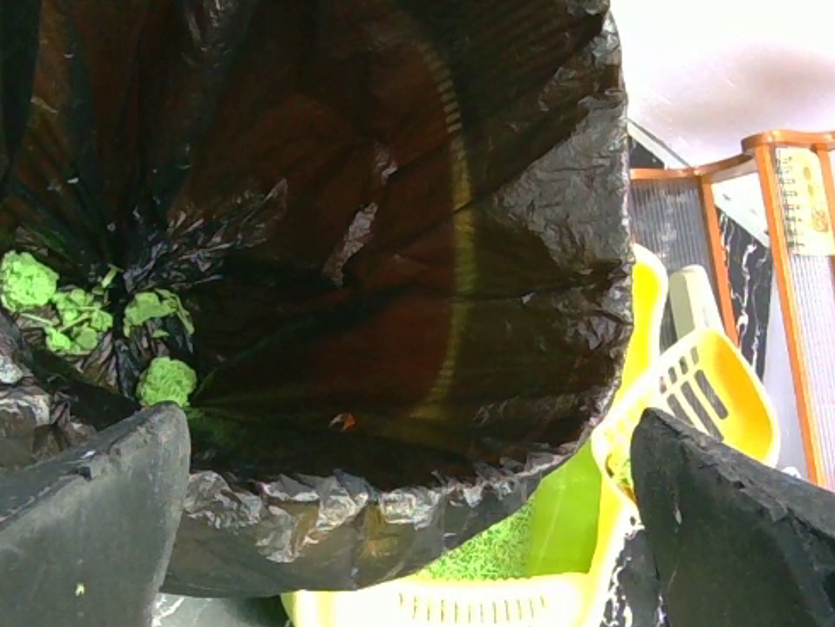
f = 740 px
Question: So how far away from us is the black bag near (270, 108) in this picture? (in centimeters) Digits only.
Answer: 42.4

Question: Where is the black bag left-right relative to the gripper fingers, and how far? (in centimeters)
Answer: 8.4 left

